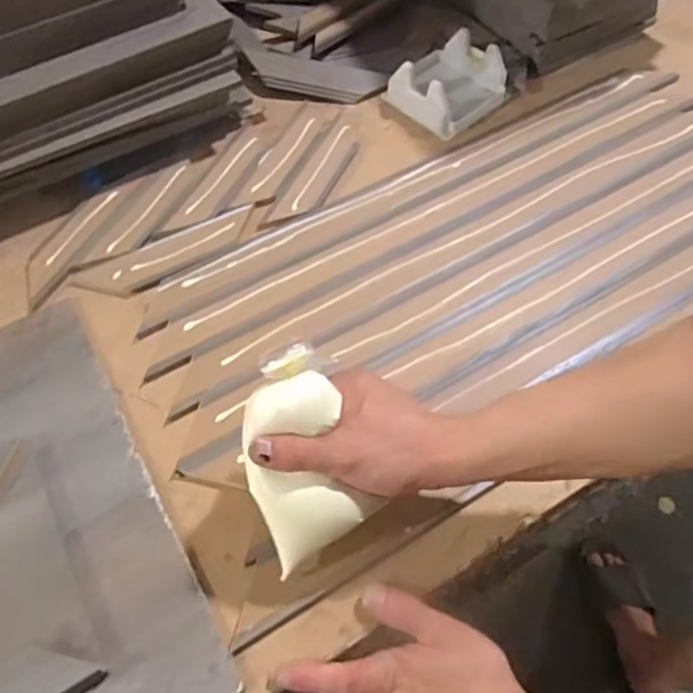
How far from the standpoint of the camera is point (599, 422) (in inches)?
15.67

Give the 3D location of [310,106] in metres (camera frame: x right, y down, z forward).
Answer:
(-0.042, -0.283, 0.754)

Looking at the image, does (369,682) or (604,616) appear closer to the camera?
(369,682)

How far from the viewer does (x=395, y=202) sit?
26.56 inches

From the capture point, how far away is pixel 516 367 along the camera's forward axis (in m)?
0.57

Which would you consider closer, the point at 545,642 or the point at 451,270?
the point at 451,270

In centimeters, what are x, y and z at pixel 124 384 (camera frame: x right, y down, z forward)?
(-19.4, 3.2, 56.8)

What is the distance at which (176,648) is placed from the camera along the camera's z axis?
45.9 cm

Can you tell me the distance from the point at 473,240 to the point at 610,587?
3.158 ft

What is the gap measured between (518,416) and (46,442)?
367 millimetres

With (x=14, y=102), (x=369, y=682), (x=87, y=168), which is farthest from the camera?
(x=87, y=168)

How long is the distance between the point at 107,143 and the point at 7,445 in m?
0.32

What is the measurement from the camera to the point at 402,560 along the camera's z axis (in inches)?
19.29

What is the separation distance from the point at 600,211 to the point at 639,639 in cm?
93.0

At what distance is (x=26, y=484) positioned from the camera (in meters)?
0.51

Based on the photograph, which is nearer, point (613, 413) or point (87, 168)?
point (613, 413)

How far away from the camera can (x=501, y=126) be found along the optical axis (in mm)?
729

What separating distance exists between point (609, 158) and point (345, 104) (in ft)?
0.98

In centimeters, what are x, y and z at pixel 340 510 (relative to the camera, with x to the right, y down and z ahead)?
(-0.4, 10.6, 43.7)

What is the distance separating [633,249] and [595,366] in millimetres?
278

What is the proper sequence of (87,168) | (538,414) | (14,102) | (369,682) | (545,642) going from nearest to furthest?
(538,414) → (369,682) → (14,102) → (87,168) → (545,642)

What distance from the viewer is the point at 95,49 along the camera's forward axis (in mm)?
607

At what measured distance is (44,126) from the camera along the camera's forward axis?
0.61 m
